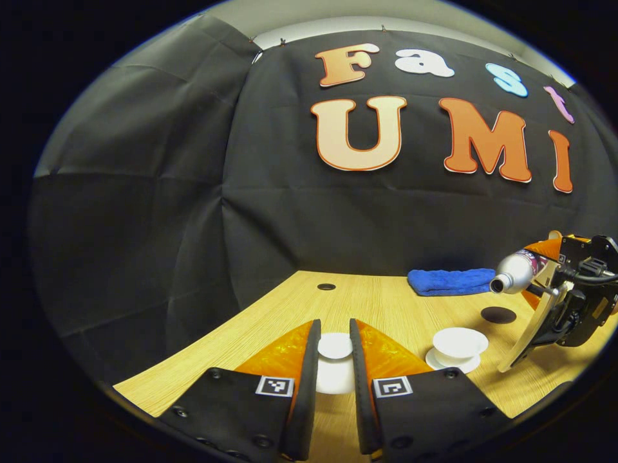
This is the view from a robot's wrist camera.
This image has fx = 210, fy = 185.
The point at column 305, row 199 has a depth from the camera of 70.1 centimetres.
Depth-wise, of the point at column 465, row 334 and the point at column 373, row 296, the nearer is the point at column 465, row 334.
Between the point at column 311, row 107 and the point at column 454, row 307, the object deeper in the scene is the point at column 311, row 107.
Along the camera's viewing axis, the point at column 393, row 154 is 58.1 centimetres out.
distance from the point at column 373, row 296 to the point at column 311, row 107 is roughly 75.5 centimetres
